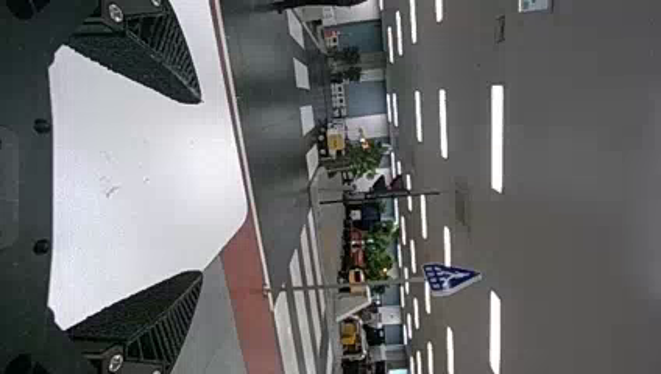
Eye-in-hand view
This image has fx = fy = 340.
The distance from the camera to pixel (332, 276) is 854.2 centimetres.
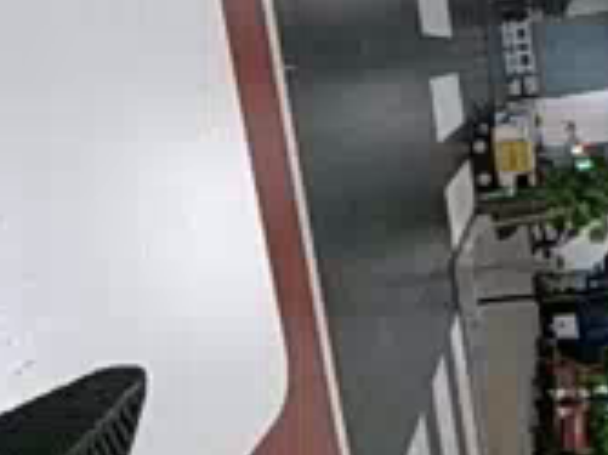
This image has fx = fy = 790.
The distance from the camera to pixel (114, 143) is 44.0 centimetres.
